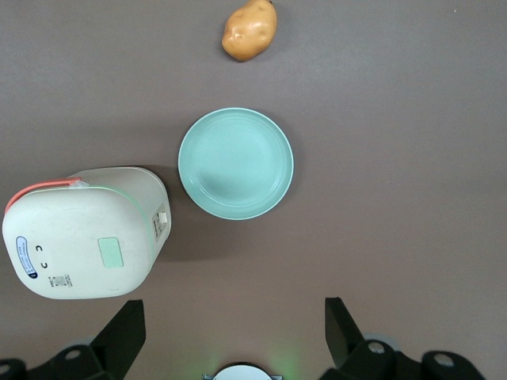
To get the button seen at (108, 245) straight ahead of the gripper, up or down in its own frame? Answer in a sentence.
For pointing at the button seen at (108, 245), the required vertical shift in the gripper's own frame is down.
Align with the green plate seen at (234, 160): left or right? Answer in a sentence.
The side of the gripper that the green plate seen at (234, 160) is on is the left.
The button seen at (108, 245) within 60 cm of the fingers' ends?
yes
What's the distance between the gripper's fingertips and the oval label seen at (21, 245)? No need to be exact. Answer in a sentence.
The gap from the gripper tips to the oval label seen at (21, 245) is around 38 cm.
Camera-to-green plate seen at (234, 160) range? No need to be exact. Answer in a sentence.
In this image, the depth of the green plate seen at (234, 160) is roughly 54 cm.
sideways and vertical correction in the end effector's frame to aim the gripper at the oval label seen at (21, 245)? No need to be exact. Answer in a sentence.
The alignment correction needed for the oval label seen at (21, 245) in the gripper's own frame is 30 cm to the left and 5 cm down.
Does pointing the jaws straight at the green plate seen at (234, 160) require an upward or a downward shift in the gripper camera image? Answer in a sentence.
To point right at the green plate seen at (234, 160), the image-frame shift for the gripper is up.
